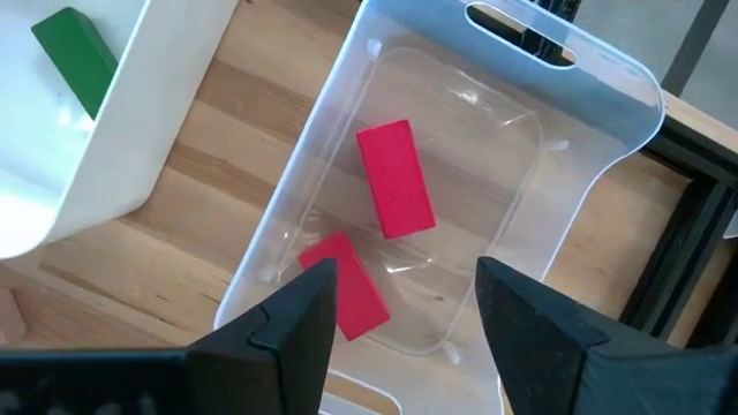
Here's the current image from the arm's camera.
A horizontal line sweeps up the photo from the bottom edge. Which of the green block near (67, 35) or the red block near (362, 307) does it touch first?
A. the green block
B. the red block
=> B
With x set to the red block near (362, 307)'s center column, would img[:, :x] contain the green block near (67, 35)'s center?
A. yes
B. no
=> A
Which sideways nudge to the green block near (67, 35) is the risky one with the red block near (362, 307) nearby, left or right from the camera's view?
A. right
B. left
=> A
